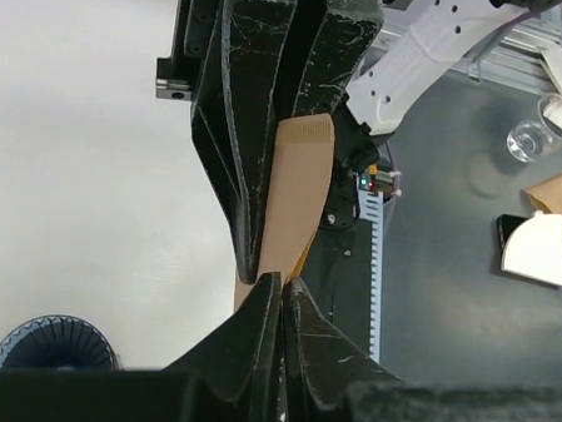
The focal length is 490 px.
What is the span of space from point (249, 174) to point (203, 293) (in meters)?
0.438

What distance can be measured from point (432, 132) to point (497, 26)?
355mm

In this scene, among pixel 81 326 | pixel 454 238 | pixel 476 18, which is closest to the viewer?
pixel 81 326

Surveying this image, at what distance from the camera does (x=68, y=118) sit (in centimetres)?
64.7

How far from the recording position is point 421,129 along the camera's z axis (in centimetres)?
80.2

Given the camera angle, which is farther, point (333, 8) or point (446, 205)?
point (446, 205)

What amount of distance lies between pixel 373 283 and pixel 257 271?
48.4 centimetres

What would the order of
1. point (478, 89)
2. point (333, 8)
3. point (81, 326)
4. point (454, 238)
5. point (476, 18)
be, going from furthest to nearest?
point (478, 89), point (454, 238), point (476, 18), point (81, 326), point (333, 8)

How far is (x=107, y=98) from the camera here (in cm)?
67.5

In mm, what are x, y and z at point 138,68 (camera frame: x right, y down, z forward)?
(-206, -205, 707)

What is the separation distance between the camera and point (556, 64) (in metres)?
0.940

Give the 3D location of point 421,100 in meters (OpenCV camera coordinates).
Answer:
(0.235, -0.184, 0.827)

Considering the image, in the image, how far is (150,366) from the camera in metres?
0.553

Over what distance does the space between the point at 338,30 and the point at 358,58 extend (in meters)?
0.014

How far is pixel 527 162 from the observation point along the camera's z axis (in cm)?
83.5

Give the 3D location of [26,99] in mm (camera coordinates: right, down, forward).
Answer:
(-335, -147, 641)

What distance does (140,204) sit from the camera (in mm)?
627

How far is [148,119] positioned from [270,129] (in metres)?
0.534

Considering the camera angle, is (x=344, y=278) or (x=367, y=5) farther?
(x=344, y=278)

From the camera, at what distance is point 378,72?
54.2cm

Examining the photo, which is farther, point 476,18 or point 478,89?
point 478,89

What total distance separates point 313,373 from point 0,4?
31.33 inches

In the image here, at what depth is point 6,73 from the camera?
2.126 ft
